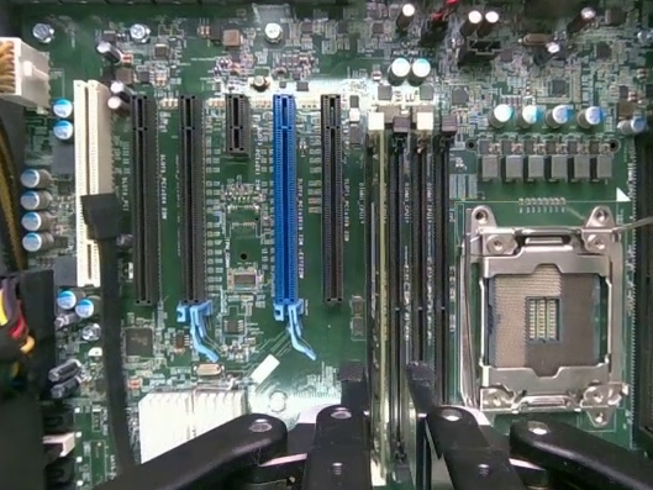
<question>From where this photo was taken, how far away is the ram at (x=383, y=274)?</question>
<answer>about 21.7cm</answer>
<question>Estimate the camera's range to the spot at (x=15, y=425).</question>
<answer>about 18.4cm</answer>
<question>Please give distance of the spot at (x=578, y=11) from the ram at (x=383, y=274).</question>
<answer>about 14.6cm</answer>
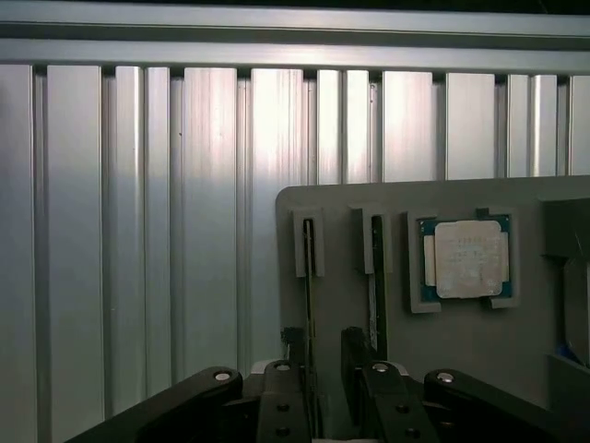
<question>From where this photo was taken, how far away is the ram at (x=309, y=277)?</question>
<answer>about 18.6cm</answer>
<question>Estimate the camera's range to the grey holder at (x=341, y=208).</question>
<answer>about 21.3cm</answer>
<question>Please give distance of the grey holder at (x=341, y=208) from the spot at (x=219, y=374).</question>
<answer>about 13.3cm</answer>
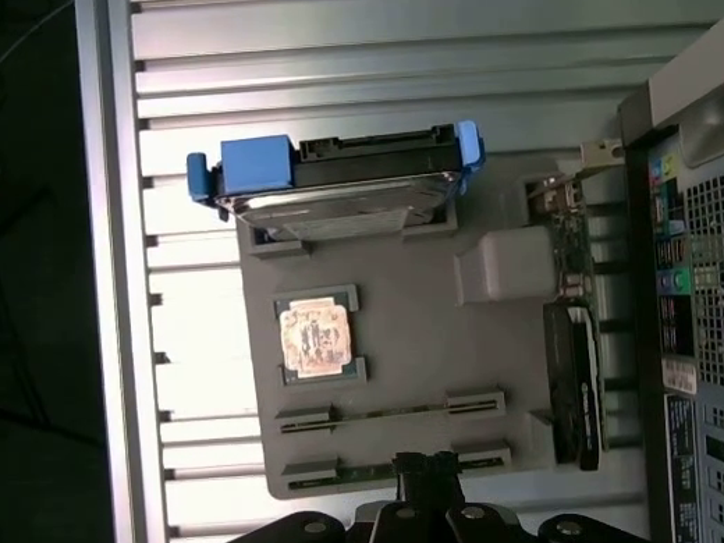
<question>From where this photo was taken, how far away is the ram at (x=371, y=474)?</question>
<answer>about 34.5cm</answer>
<question>Estimate the camera's range to the spot at (x=240, y=164).</question>
<answer>about 21.6cm</answer>
<question>Please give distance of the ram at (x=371, y=474) from the spot at (x=276, y=315).</question>
<answer>about 11.9cm</answer>
